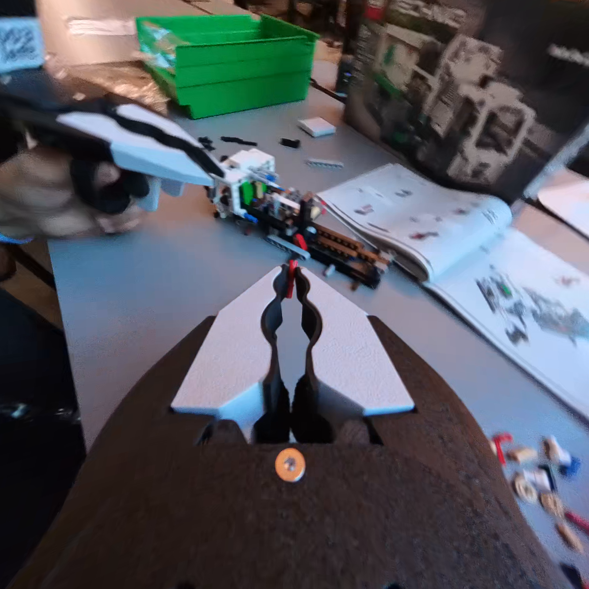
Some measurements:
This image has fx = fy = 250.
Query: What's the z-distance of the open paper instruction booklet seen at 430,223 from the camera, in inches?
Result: 11.5 inches
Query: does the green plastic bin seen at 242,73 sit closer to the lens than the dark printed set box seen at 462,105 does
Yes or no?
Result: No
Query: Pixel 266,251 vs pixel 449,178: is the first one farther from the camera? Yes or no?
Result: No
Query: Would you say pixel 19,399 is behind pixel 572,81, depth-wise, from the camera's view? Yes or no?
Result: No
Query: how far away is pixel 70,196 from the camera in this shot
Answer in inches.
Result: 8.4 inches
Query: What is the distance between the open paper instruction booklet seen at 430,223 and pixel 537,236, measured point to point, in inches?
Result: 6.5 inches
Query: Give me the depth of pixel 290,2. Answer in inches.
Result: 105.5 inches
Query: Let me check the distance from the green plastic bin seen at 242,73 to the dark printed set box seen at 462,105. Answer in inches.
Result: 14.5 inches
